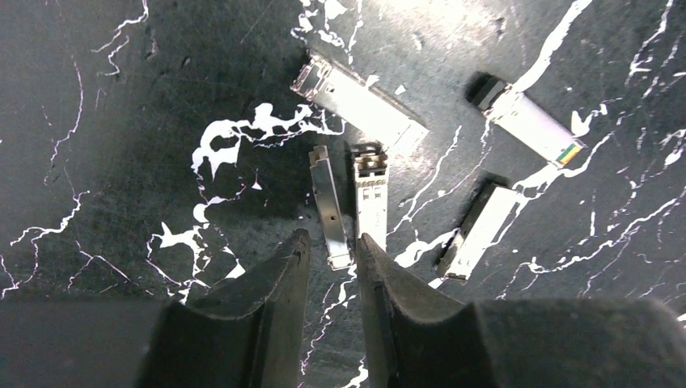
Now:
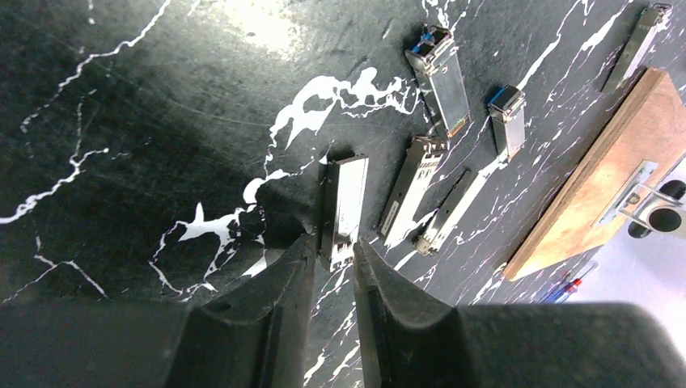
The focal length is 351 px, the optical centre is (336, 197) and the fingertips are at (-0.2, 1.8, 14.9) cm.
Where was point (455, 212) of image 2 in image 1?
[478, 232]
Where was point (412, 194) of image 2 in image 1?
[368, 214]
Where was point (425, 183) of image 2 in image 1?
[383, 203]
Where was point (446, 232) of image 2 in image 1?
[473, 256]
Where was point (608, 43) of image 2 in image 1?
out of view
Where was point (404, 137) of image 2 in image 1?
[343, 157]
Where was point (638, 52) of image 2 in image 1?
out of view
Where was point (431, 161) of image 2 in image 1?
[372, 179]
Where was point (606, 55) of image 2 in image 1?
out of view
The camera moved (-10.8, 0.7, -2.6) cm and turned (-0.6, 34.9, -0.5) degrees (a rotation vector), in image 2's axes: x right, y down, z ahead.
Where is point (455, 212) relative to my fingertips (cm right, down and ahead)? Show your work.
Same point in image 1: (478, 232)
Lens distortion: small
With the camera's turn undone = (478, 232) rotated by (0.6, -34.9, 0.5) degrees = (255, 227)
Parallax in x = 255 - 455 = -200 px
Pixels from centre = 255 - 336 = -81 px
Depth = (focal length × move right - pixels from centre × move ahead) / parallax = (351 × (-10.8) - (-81) × (-2.6)) / (-200) = (-3790.8 - 210.6) / (-200) = -4001.4 / (-200) = 20.0 cm
Right of the camera = (x - centre x) × depth / focal length = (455 - 336) × 20.0 / 351 = 6.8 cm
Down from the camera = (y - centre y) × depth / focal length = (212 - 197) × 20.0 / 351 = 0.9 cm
Offset = (right, down, depth) - fingertips = (6.8, 0.9, 20.0) - (-0.2, 1.8, 14.9) = (7.0, -0.9, 5.1) cm
Is that point where the fingertips would close? no
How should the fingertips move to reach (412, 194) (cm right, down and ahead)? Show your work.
Same point in image 1: (368, 214)
Lens distortion: small
With the camera's turn undone = (368, 214) rotated by (0.6, -34.9, 0.5) degrees = (136, 212)
Parallax in x = 136 - 412 = -276 px
Pixels from centre = 136 - 336 = -200 px
Depth = (focal length × move right - pixels from centre × move ahead) / parallax = (351 × (-10.8) - (-200) × (-2.6)) / (-276) = (-3790.8 - 520) / (-276) = -4310.8 / (-276) = 15.6 cm
Right of the camera = (x - centre x) × depth / focal length = (412 - 336) × 15.6 / 351 = 3.4 cm
Down from the camera = (y - centre y) × depth / focal length = (194 - 197) × 15.6 / 351 = -0.1 cm
Offset = (right, down, depth) - fingertips = (3.4, -0.1, 15.6) - (-0.2, 1.8, 14.9) = (3.6, -1.9, 0.7) cm
Is that point where the fingertips would close? no
